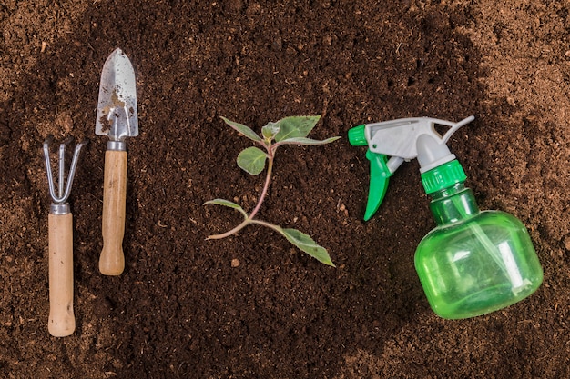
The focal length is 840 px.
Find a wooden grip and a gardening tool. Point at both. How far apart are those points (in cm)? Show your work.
Wooden grip: pixel (114, 213), depth ≈ 73.7 cm
Gardening tool: pixel (115, 154), depth ≈ 73.6 cm
Offset in the image plane ≈ 5.2 cm
Depth offset = 73.7 − 73.6 = 0.1 cm
Straight-line distance = √(offset in the image plane² + depth offset²) = √(5.2² + 0.1²) = 5.2 cm
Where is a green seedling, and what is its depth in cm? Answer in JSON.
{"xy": [257, 166], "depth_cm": 73.3}
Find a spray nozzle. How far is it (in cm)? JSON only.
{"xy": [402, 149], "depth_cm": 71.9}
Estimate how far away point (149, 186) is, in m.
0.759
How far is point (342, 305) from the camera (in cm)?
76.0
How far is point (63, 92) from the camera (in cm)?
76.0
